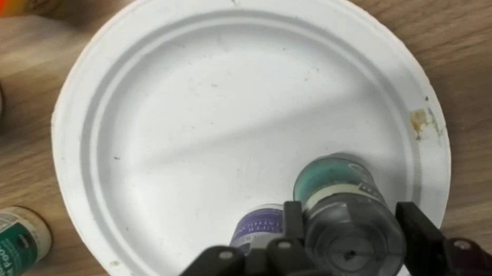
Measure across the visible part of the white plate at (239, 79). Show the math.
Physical span ≈ 20.3 cm
Edge pixels: (56, 172), (423, 72)
Span in pixels = √((423 - 56)² + (172 - 72)²) = 380 px
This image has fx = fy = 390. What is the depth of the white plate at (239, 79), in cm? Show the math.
Depth = focal length × physical span / span in pixels = 390 × 20.3 / 380 = 20.8 cm
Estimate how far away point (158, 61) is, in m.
0.203
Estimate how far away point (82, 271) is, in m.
0.272
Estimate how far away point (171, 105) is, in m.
0.217
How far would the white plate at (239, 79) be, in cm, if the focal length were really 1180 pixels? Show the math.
Depth = focal length × physical span / span in pixels = 1180 × 20.3 / 380 = 63.0 cm
